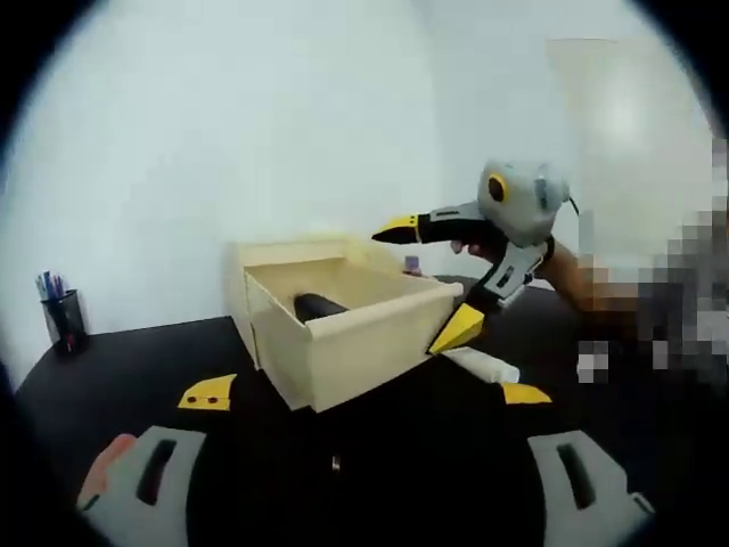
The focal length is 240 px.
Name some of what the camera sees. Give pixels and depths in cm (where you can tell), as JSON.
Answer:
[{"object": "black table", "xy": [137, 365]}, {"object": "pen cup", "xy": [63, 313]}, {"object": "pale wooden drawer box", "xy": [343, 326], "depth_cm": 11.5}, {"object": "white bottle", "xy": [480, 365], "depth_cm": 22.8}]

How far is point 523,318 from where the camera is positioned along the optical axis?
395mm

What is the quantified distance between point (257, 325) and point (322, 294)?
103mm

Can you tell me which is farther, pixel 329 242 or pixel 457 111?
pixel 457 111

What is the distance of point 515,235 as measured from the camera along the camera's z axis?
18.4 cm

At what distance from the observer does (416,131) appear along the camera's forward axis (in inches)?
27.61

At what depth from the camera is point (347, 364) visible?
0.400ft

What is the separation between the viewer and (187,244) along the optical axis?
0.353 meters

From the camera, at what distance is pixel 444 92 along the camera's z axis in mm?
715

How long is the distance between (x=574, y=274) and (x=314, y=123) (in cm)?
58.0

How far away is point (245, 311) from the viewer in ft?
0.783

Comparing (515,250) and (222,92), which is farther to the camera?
(222,92)

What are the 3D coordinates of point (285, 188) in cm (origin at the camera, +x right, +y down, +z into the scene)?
(-17.8, -17.9, 46.6)

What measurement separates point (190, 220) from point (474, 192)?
0.811 m

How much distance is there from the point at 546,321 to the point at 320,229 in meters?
0.515

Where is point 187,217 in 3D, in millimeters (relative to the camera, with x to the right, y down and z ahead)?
(-338, -104, 345)

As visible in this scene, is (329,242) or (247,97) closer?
(329,242)

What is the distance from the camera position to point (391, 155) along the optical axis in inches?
25.30
